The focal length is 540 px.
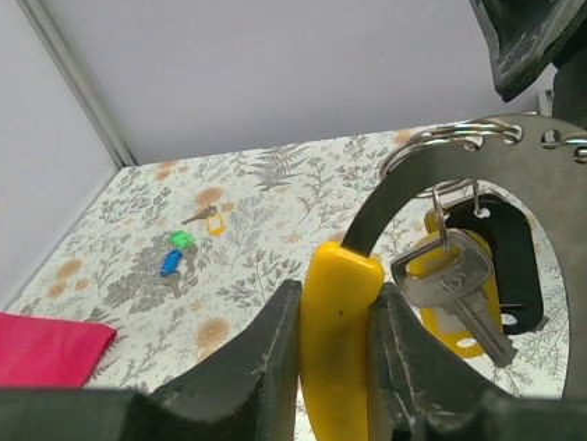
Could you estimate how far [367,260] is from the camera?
119 millimetres

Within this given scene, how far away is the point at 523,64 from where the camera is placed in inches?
4.76

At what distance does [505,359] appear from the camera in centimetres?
15.3

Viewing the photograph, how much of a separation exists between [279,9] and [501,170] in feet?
2.450

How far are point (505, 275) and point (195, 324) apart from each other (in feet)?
1.669

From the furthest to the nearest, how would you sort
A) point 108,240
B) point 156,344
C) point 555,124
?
point 108,240
point 156,344
point 555,124

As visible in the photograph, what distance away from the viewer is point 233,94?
0.900 meters

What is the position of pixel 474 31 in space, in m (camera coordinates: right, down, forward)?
(0.253, -0.265, 0.739)

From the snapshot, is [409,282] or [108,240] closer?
[409,282]

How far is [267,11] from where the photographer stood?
799 mm

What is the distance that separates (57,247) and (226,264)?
0.318 m

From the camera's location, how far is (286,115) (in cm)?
89.7

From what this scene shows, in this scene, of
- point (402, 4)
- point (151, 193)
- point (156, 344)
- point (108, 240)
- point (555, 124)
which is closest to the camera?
point (555, 124)

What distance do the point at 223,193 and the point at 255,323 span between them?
0.724m

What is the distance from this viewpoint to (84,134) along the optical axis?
97.0 cm

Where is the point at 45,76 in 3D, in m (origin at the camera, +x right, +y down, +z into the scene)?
(-0.393, -0.229, 0.900)

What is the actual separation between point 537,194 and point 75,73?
95.4cm

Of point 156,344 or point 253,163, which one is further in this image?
point 253,163

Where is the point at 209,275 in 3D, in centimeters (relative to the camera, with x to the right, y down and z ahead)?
(-10.2, 6.8, 68.1)

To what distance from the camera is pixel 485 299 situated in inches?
5.80

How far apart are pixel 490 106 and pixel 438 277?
0.729 meters

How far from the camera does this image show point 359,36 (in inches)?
30.90

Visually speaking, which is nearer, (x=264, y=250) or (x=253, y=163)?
(x=264, y=250)
